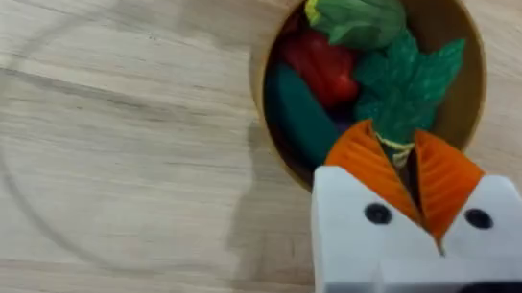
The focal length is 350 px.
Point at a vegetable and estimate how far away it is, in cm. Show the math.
Location: (322, 61)
Endpoints: (299, 34), (353, 99)
Apparent size = √((353 − 299)² + (99 − 34)²) = 85 px
Actual size ≈ 4.9 cm
Distance from the camera = focal length × actual size / apparent size = 350 × 4.9 / 85 = 20.2 cm
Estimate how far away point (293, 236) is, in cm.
29.9
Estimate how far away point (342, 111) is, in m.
0.220
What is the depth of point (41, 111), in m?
0.240
